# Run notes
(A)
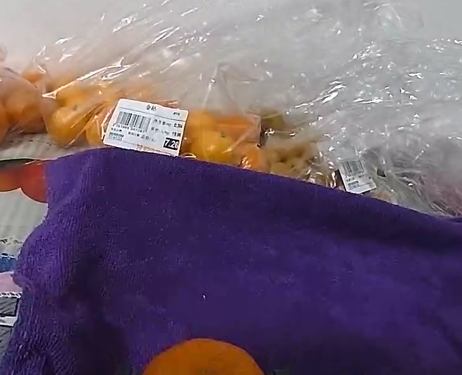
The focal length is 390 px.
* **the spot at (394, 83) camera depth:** 289 mm.
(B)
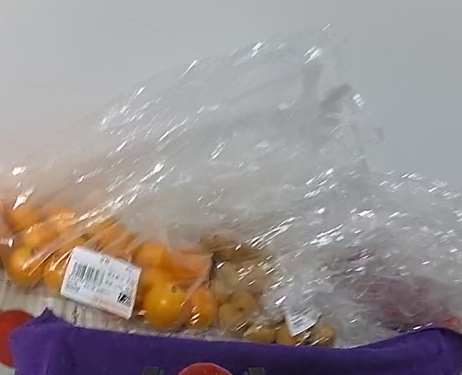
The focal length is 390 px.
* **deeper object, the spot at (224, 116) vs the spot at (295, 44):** The spot at (224, 116).
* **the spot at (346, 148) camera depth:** 341 mm.
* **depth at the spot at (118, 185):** 268 mm.
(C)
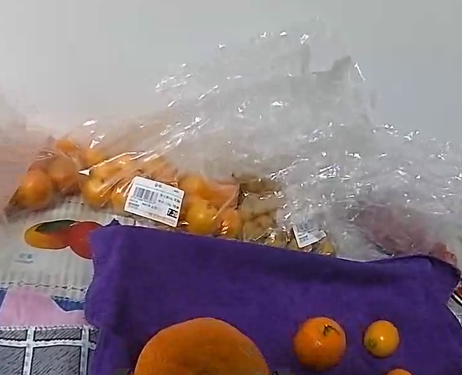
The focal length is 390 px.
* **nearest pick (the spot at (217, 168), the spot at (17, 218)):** The spot at (17, 218).
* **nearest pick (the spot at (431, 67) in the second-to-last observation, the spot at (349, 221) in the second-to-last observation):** The spot at (349, 221) in the second-to-last observation.
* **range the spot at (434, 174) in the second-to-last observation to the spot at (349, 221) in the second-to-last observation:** 210 mm.
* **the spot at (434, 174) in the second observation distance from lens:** 437 mm.
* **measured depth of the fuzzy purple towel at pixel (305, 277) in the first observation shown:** 212 mm.
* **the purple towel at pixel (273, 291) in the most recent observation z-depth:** 348 mm.
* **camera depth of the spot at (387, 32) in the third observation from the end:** 317 mm.
